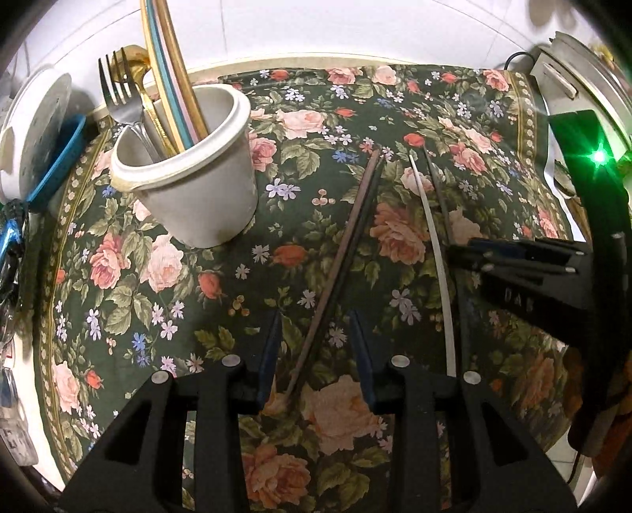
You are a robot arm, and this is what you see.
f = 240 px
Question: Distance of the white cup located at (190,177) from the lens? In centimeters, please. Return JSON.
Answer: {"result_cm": 10.5}

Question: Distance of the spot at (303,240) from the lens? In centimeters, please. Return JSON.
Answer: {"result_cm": 18.4}

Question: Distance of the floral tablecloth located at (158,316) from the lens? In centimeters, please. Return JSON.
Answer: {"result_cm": 15.1}

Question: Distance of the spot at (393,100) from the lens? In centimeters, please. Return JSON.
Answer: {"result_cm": 28.5}

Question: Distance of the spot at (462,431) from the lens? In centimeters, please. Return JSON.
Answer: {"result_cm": 4.8}

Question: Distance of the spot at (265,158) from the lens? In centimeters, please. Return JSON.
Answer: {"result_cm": 21.6}

